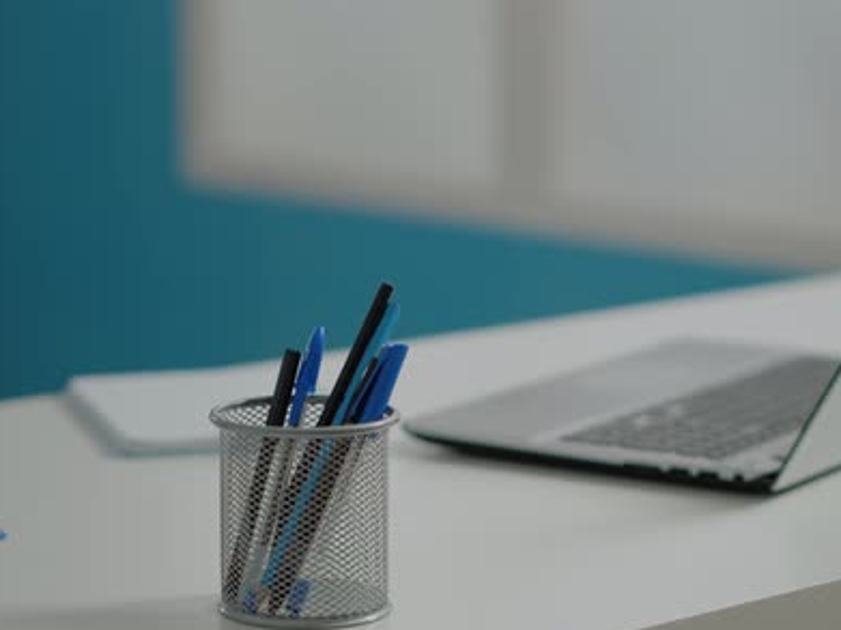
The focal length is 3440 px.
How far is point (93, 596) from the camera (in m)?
1.670
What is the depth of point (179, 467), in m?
1.961
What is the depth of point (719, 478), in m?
1.886
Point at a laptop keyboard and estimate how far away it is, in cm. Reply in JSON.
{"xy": [721, 413], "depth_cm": 203.9}
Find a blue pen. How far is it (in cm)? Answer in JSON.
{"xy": [323, 459], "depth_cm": 162.0}
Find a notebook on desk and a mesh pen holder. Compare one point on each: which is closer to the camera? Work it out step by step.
Notebook on desk: at (164, 405), depth ≈ 208.5 cm
Mesh pen holder: at (304, 519), depth ≈ 161.7 cm
Depths: 161.7 < 208.5
Closer to the camera: mesh pen holder
